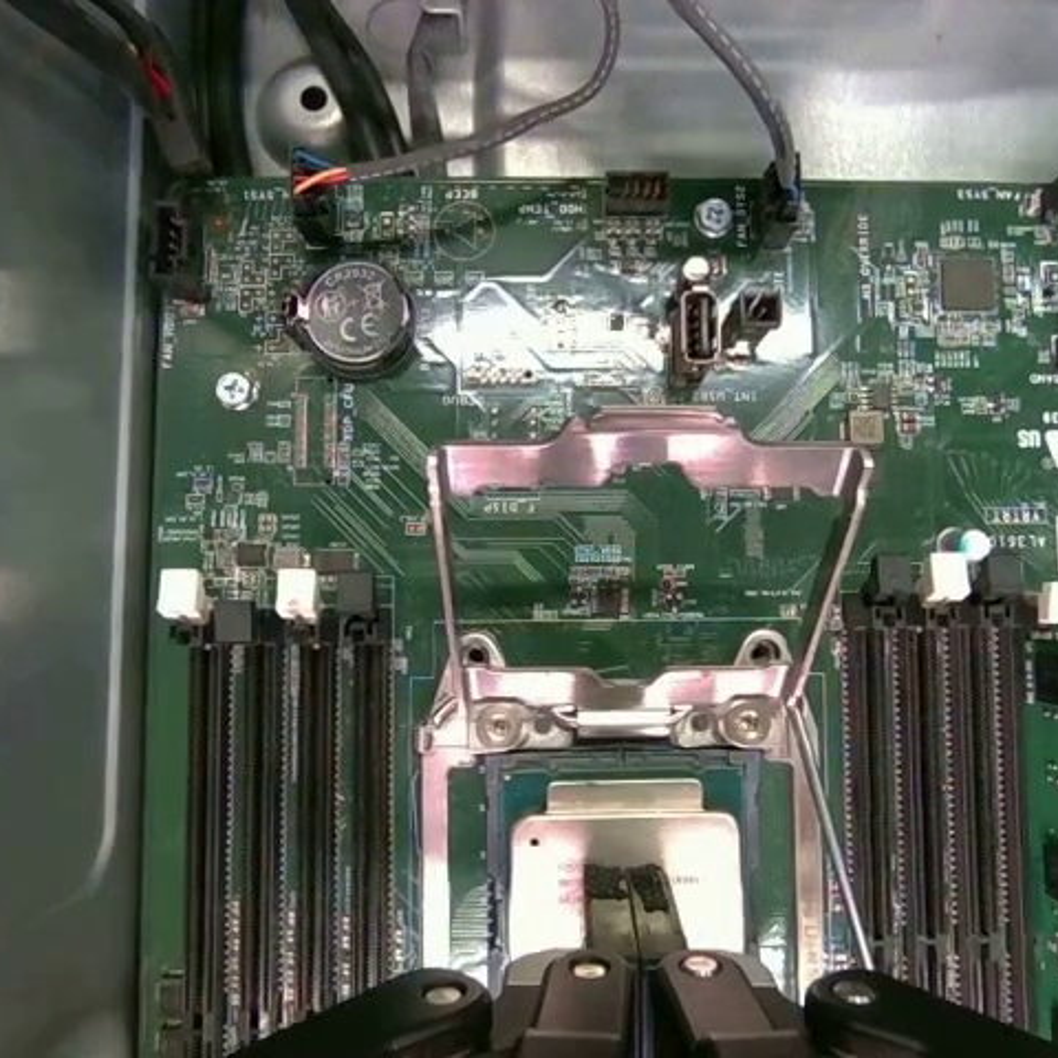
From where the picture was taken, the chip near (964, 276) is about 17.6 cm away.
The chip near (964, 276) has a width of 1.1 cm.
